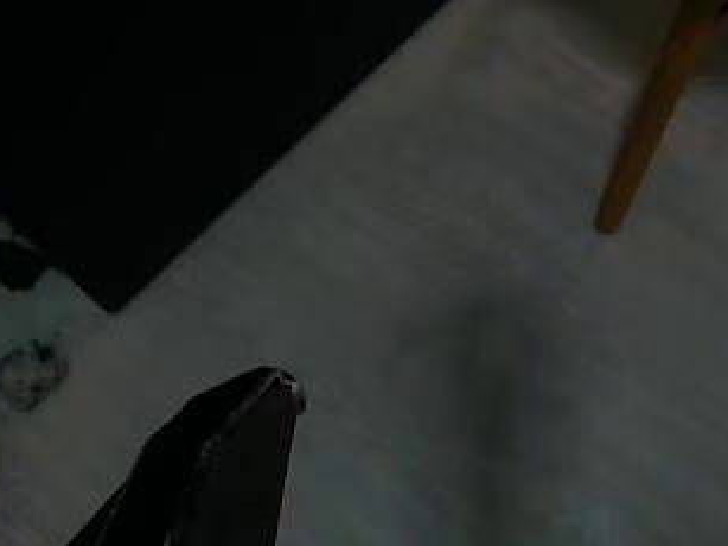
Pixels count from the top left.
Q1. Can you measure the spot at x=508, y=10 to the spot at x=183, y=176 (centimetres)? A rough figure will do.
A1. 37

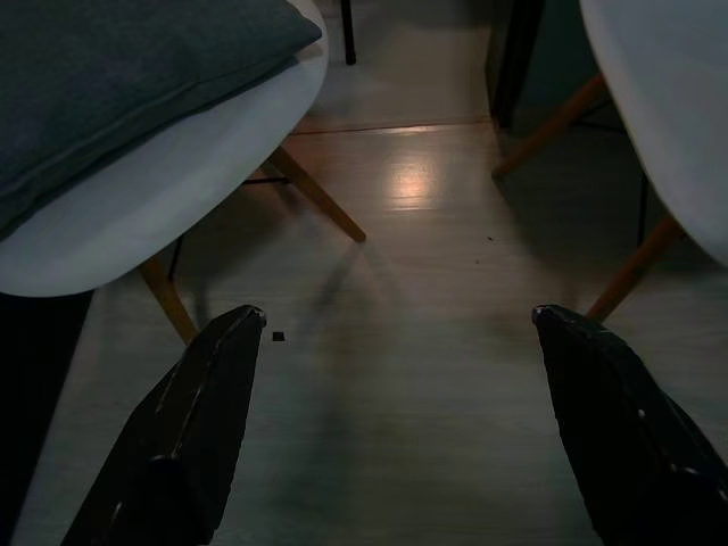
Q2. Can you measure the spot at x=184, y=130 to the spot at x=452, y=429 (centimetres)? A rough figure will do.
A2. 61

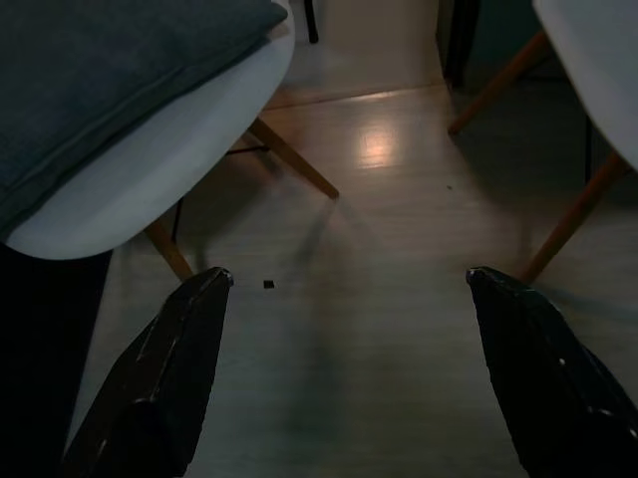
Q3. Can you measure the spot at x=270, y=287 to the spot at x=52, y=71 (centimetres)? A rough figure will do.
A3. 55

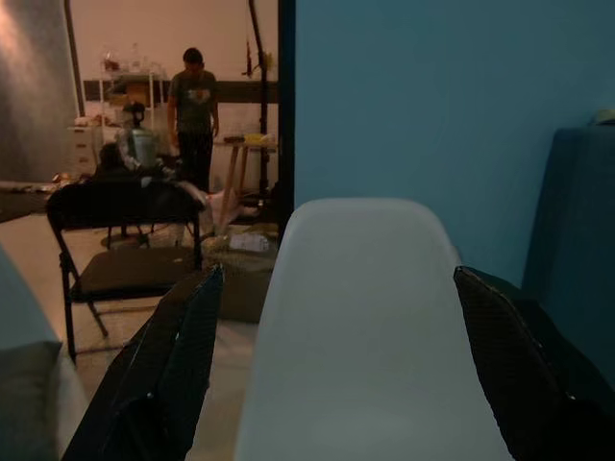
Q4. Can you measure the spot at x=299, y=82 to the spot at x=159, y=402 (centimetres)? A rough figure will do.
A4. 62

